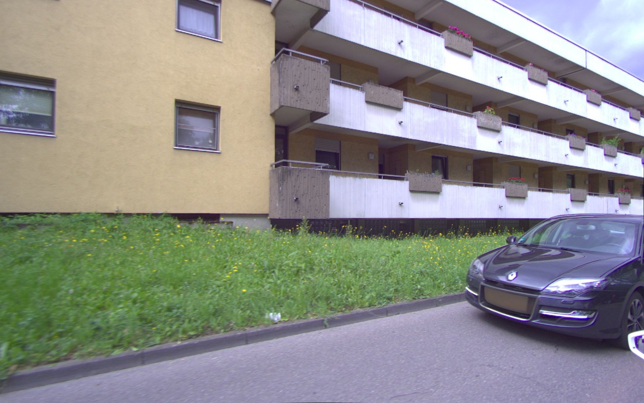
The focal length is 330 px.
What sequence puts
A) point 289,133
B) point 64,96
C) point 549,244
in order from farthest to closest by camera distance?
point 289,133, point 64,96, point 549,244

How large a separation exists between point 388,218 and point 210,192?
25.0 feet

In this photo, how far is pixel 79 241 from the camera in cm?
555

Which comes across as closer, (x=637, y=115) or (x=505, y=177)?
(x=505, y=177)

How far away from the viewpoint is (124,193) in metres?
7.28

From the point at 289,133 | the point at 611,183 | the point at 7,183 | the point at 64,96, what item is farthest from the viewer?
the point at 611,183

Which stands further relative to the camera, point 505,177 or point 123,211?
point 505,177

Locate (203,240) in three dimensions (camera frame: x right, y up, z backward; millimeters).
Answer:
(-2268, -664, -6200)

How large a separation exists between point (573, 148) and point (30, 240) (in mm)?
22533

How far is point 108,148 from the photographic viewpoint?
714 cm

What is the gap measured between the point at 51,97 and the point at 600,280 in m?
9.49

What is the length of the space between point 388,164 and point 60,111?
37.3ft

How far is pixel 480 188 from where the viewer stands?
13807 millimetres

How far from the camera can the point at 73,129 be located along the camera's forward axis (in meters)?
6.82

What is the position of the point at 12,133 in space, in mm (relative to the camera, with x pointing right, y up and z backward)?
(-5950, 1287, -6291)

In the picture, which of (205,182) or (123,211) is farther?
(205,182)

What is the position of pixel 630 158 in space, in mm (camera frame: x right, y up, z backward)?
(20440, 2943, -22042)

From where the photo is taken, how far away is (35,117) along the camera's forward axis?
7.49 m

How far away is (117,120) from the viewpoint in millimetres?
7246

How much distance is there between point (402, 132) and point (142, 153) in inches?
320

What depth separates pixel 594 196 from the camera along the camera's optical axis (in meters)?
19.3

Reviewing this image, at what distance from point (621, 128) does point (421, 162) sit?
17.0m

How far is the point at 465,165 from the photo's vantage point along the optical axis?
1555 cm
